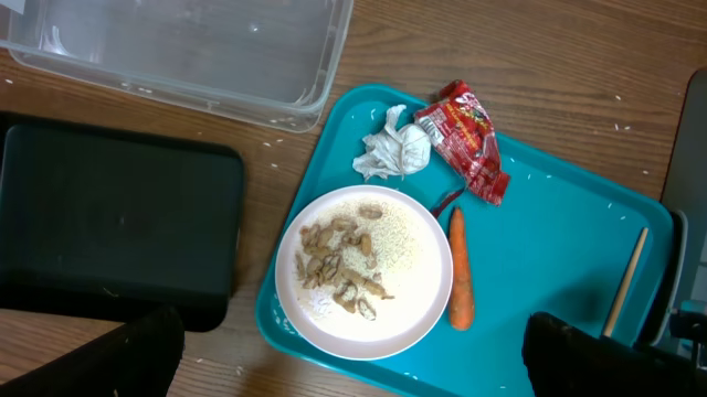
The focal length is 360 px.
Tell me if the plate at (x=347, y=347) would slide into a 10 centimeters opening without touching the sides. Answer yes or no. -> No
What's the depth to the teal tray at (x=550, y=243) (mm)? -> It's roughly 405 millimeters from the lens.
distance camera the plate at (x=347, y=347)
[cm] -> It's roughly 38.6 centimeters from the lens.
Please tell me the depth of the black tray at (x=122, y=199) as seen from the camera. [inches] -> I'd estimate 14.8 inches.
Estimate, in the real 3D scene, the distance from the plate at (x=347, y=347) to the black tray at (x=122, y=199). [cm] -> roughly 28.7 centimeters
